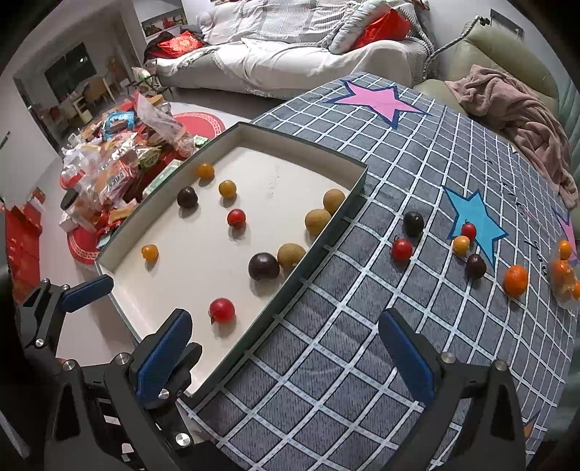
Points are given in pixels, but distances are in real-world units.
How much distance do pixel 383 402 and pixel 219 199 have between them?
0.28m

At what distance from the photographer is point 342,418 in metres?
0.15

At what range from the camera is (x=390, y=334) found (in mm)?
90

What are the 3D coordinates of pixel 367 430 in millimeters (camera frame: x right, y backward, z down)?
(73, -137, 161)

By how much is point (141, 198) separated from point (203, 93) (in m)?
1.90

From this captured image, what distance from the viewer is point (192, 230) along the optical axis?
247mm

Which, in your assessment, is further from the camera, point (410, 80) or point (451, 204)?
point (410, 80)

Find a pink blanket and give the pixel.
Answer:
(515, 120)

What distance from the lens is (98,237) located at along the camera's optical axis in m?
0.45

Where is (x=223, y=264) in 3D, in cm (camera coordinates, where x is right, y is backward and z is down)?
(-6.2, -22.3, 1.7)

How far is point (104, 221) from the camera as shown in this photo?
467mm

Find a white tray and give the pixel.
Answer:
[315,254]

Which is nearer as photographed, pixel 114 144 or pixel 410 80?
pixel 114 144

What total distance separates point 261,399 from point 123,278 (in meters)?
0.21

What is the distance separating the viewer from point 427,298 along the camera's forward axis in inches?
7.37

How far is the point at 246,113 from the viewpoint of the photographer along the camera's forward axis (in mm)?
1371

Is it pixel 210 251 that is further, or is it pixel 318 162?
pixel 318 162

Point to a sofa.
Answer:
[290, 47]

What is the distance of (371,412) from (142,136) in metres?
0.84

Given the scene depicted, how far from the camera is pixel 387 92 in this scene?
39.9 centimetres
